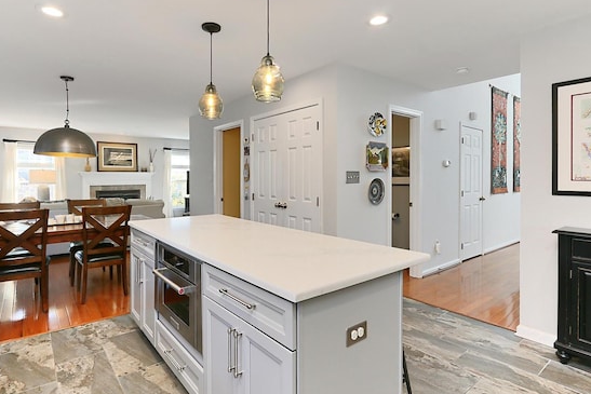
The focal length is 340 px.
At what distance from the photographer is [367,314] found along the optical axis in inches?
52.4

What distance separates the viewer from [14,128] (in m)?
7.41

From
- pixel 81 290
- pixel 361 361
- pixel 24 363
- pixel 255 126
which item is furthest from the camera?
pixel 255 126

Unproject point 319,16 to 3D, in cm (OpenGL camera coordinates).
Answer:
(16, 127, -241)

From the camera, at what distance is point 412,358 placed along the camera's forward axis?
2293 mm

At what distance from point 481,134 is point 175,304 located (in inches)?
200

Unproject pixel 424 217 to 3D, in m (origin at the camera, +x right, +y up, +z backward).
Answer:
(1.56, -0.25, -4.18)

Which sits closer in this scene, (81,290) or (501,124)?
(81,290)

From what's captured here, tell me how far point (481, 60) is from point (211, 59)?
258cm

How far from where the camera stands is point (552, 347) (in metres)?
2.51

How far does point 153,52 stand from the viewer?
3032 mm

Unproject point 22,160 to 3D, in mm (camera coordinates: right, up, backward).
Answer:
(-6255, 838, -7566)

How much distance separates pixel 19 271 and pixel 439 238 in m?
4.55

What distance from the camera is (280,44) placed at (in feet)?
9.49

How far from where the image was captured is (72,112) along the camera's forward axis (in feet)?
18.5

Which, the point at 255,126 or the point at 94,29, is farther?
the point at 255,126

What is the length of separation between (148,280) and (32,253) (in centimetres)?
145

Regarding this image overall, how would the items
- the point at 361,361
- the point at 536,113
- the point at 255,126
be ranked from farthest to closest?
the point at 255,126, the point at 536,113, the point at 361,361

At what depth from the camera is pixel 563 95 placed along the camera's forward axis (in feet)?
8.02

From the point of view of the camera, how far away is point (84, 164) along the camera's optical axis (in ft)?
27.2

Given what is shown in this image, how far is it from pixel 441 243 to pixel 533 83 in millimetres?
2357

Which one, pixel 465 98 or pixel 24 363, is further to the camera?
pixel 465 98

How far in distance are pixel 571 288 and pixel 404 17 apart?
2136 mm
